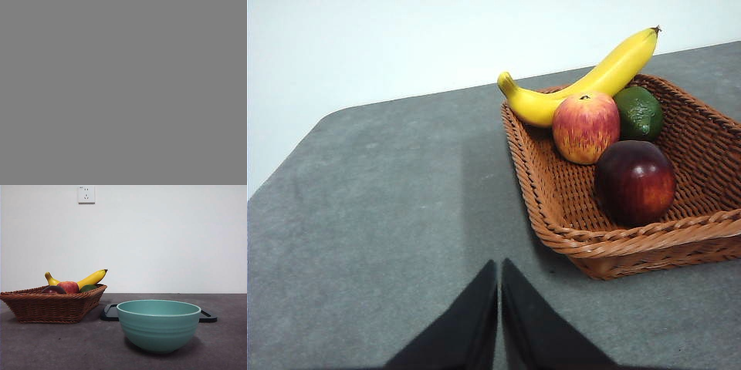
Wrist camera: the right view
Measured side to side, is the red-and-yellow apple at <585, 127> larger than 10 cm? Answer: No
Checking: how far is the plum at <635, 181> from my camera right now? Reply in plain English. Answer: About 26.3 cm from the camera.
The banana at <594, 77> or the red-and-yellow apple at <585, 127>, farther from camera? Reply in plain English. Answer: The banana.
